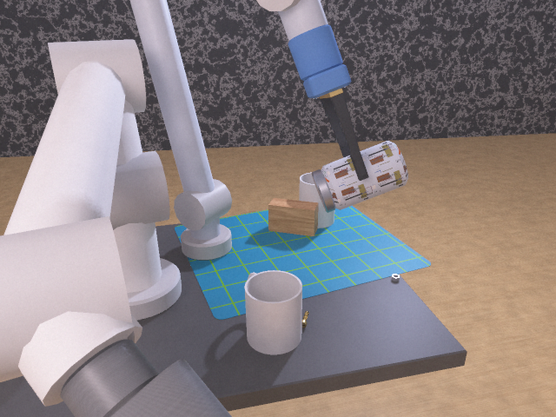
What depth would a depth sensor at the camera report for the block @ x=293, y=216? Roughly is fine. From the lens, the block @ x=293, y=216 is about 92 centimeters away.
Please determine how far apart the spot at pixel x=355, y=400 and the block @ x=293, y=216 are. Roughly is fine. A string stretched from the spot at pixel x=355, y=400 to the block @ x=293, y=216 would measure 76 centimeters.
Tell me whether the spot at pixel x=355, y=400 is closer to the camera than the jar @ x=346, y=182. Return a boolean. false
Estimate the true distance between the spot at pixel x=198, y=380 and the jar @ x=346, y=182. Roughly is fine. The distance of the spot at pixel x=198, y=380 from the jar @ x=346, y=182 is about 37 centimeters.
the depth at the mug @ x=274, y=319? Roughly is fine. The mug @ x=274, y=319 is at a depth of 59 centimeters.
